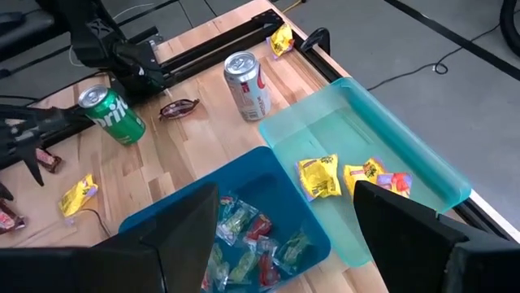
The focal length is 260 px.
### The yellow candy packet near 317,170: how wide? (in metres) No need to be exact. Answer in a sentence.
A grasp on the yellow candy packet near 317,170 requires a jaw opening of about 0.06 meters.

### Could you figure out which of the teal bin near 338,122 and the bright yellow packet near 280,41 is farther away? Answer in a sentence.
Seen from the camera, of the teal bin near 338,122 and the bright yellow packet near 280,41 the further one is the bright yellow packet.

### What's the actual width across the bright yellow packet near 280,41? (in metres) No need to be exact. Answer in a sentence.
In reality, the bright yellow packet near 280,41 is 0.06 meters wide.

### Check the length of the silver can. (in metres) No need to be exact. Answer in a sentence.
At its longest, the silver can measures roughly 0.13 meters.

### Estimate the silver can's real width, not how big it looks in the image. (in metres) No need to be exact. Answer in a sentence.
To grasp the silver can, the gripper must open about 0.06 meters.

